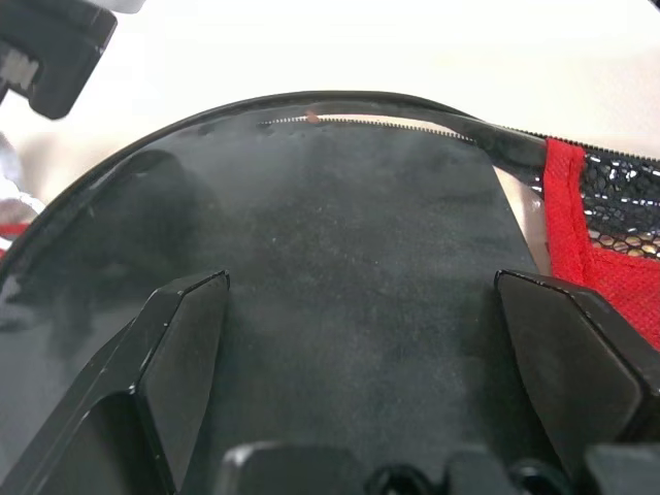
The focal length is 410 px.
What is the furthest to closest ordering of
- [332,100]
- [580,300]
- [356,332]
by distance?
[332,100]
[356,332]
[580,300]

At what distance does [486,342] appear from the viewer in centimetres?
9.6

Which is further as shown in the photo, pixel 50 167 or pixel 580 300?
pixel 50 167

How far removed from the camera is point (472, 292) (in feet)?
0.342

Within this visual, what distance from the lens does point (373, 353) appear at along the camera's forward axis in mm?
96

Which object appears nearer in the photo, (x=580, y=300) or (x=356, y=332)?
(x=580, y=300)

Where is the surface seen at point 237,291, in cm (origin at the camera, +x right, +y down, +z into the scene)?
(-2.5, 1.1, 10.9)

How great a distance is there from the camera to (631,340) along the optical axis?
0.209 ft

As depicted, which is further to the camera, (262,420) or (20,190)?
(20,190)

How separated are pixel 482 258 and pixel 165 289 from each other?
79mm

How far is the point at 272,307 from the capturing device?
0.105m

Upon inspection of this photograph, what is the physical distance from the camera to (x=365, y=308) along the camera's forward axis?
10.3cm

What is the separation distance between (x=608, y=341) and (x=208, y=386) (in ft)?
0.242

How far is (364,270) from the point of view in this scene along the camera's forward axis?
11.0cm

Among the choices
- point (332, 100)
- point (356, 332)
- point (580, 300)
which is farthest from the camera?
point (332, 100)

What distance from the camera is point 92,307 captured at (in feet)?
0.359

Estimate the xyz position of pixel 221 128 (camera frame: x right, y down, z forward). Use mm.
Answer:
(-39, -43, 144)

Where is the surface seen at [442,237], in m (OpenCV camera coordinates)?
(0.031, -0.004, 0.115)

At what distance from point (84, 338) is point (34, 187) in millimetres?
94

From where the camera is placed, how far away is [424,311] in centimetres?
10.2

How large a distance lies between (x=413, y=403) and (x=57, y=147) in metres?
0.179

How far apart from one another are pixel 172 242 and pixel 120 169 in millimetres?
38

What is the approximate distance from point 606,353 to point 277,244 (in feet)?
0.266
